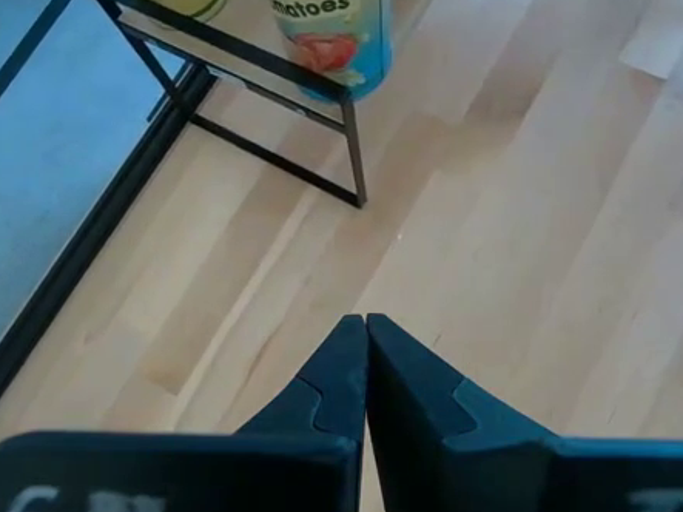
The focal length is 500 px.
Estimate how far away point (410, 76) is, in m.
0.48
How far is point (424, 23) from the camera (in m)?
0.50
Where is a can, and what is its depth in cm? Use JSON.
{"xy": [329, 0], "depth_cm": 23.8}
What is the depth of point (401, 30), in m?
0.33
